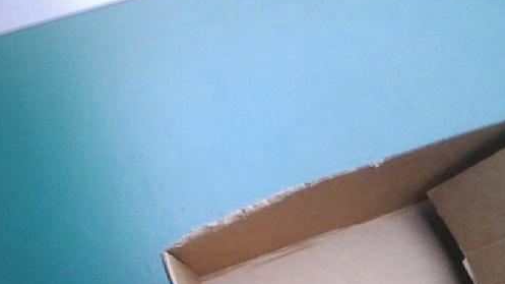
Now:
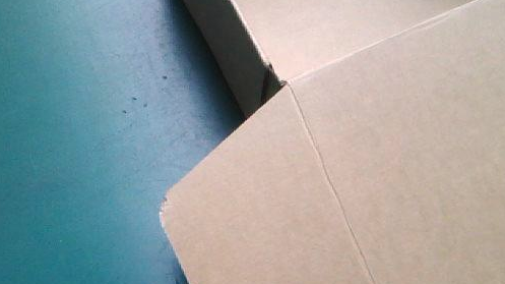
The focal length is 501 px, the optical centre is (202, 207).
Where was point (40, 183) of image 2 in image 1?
out of view
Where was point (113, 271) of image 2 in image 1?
out of view
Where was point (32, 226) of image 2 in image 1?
out of view
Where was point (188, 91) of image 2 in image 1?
out of view
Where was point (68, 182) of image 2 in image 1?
out of view
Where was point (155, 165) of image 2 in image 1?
out of view
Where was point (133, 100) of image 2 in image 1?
out of view
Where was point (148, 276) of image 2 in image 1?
out of view
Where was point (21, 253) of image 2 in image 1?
out of view
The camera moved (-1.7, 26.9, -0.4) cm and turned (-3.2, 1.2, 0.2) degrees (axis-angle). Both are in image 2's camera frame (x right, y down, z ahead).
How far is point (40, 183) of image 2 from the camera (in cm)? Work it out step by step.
In image 1: out of view, so can't triangulate
Depth ~ 36.1 cm
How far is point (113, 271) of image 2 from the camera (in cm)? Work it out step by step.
In image 1: out of view, so can't triangulate
Depth ~ 34.1 cm
